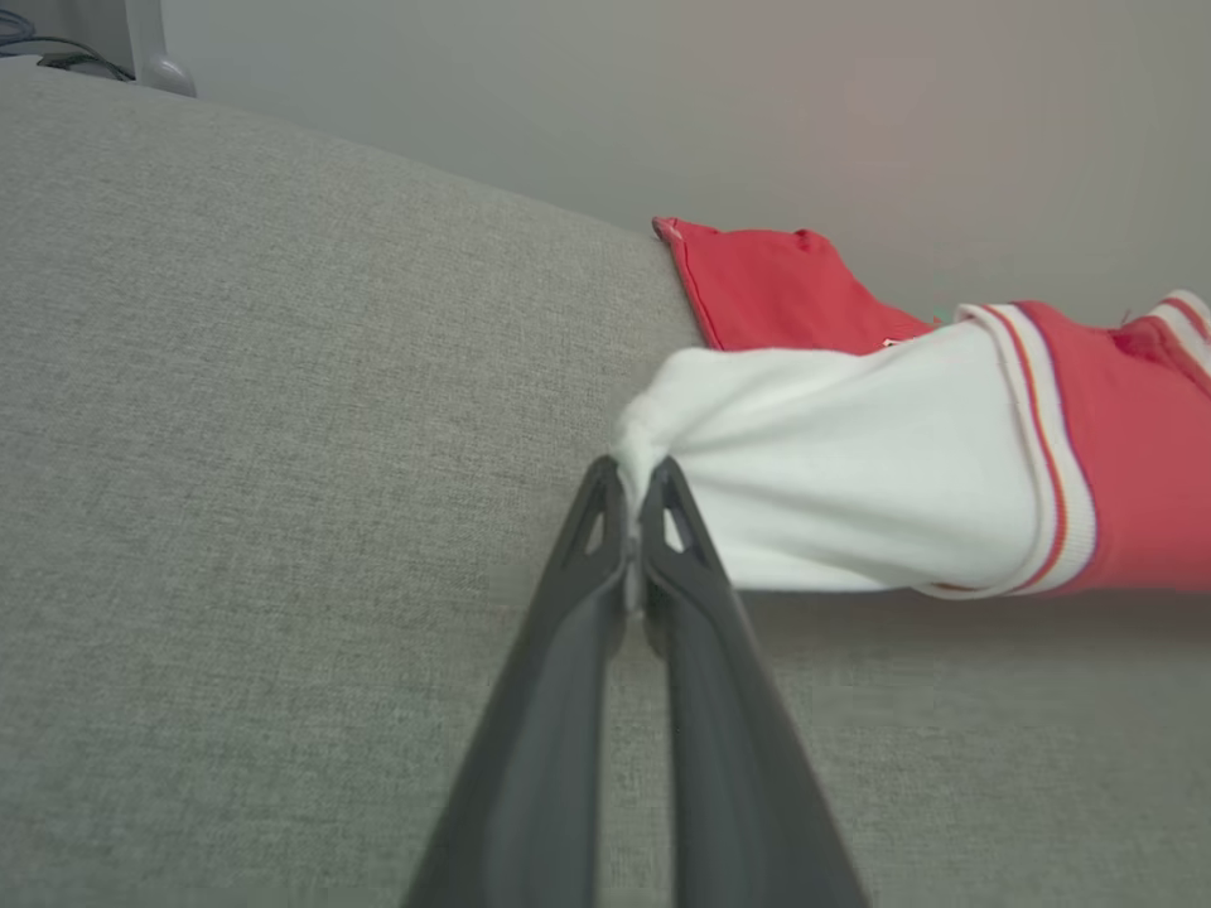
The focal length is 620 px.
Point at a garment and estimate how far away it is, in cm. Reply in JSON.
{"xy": [1033, 452], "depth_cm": 14.3}
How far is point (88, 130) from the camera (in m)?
0.253
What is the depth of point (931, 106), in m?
0.510
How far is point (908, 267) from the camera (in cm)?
62.2
